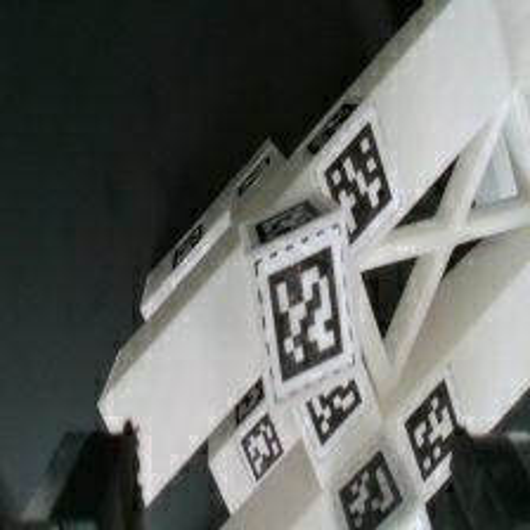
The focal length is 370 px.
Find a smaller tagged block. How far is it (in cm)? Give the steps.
Pixel: (304, 287)
Endpoints: (258, 303), (352, 290)
Apparent size = sqrt((352 - 258)**2 + (303 - 290)**2) = 95 px
Actual size ~ 2.9 cm
Distance from the camera = focal length * actual size / apparent size = 370 * 2.9 / 95 = 11.3 cm
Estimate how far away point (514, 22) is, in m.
0.151
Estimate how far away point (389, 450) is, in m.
0.154
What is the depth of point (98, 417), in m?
0.246
